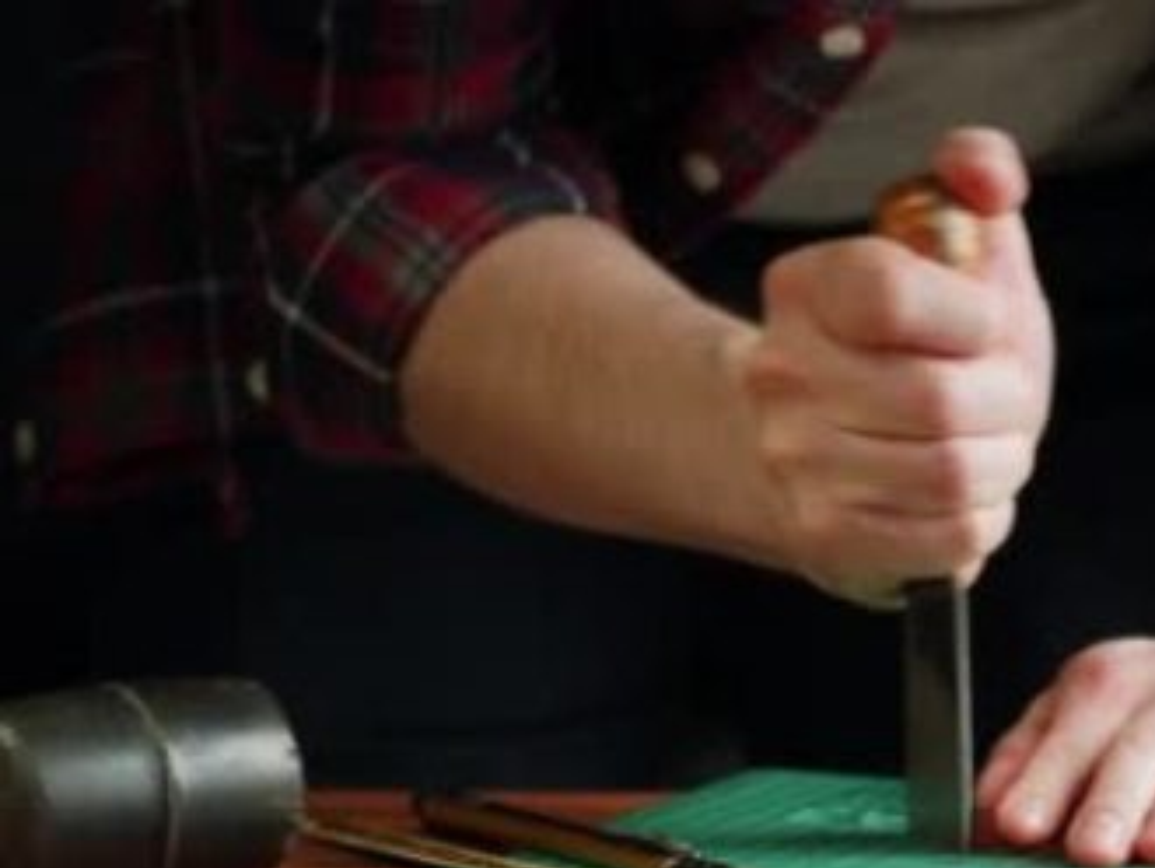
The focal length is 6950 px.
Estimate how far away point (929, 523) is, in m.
2.069
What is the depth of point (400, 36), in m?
2.360
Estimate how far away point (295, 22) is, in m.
2.386
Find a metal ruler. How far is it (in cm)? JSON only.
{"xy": [467, 862], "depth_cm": 203.6}
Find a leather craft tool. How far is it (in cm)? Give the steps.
Pixel: (936, 596)
Opposite edges: (929, 176), (943, 848)
Size in pixels = √((943 - 929)² + (848 - 176)²) = 672 px
Physical size ≈ 20.1 cm
Depth = focal length · physical size / size in pixels = 6950 · 20.1 / 672 = 207.9 cm
